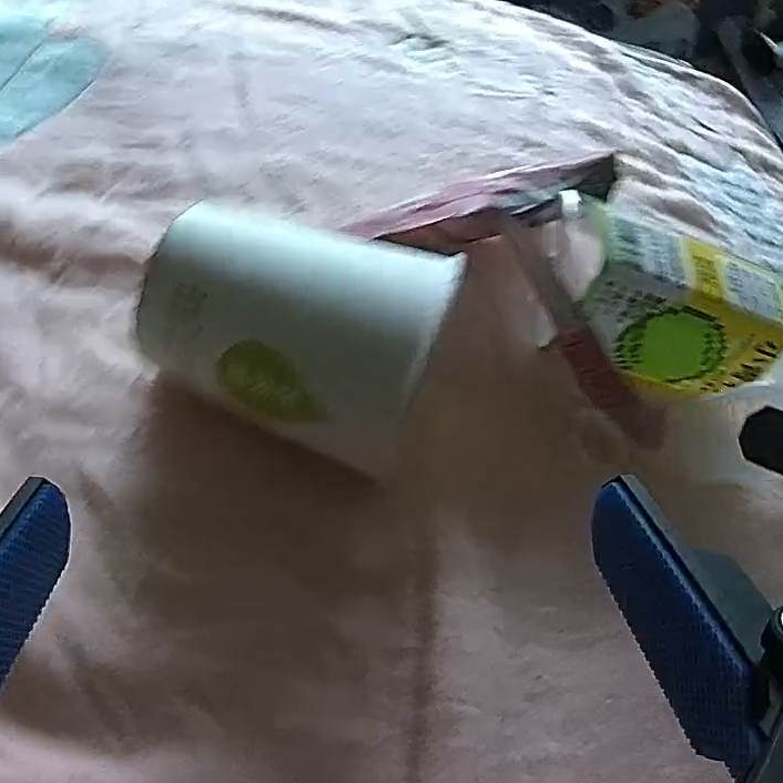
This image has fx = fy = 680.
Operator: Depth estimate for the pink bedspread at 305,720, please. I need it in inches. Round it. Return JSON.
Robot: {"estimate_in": 6}
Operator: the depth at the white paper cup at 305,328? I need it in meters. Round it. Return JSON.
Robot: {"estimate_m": 0.18}
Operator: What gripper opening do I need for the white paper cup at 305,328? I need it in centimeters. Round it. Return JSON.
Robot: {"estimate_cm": 6}
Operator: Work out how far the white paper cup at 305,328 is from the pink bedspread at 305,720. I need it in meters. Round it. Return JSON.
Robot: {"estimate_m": 0.11}
